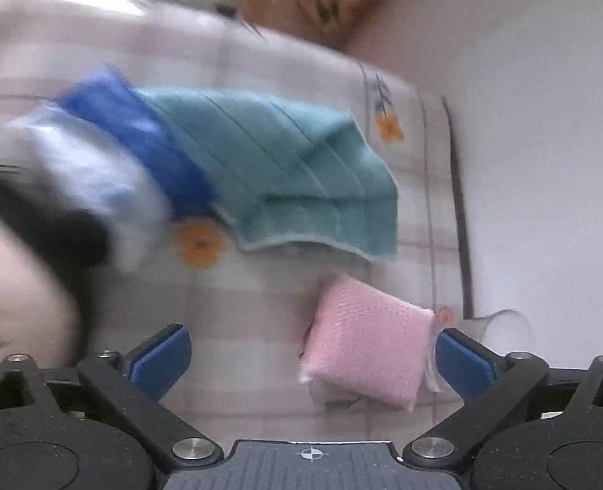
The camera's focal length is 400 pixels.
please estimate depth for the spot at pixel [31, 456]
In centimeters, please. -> About 4.7 cm
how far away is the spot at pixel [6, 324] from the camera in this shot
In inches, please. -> About 5.3 in
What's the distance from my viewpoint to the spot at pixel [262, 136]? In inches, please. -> About 10.1 in
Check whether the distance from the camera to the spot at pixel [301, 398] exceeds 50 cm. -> No
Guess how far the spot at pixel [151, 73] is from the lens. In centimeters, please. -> About 28.4 cm
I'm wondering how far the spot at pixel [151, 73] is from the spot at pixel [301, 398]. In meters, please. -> About 0.272 m
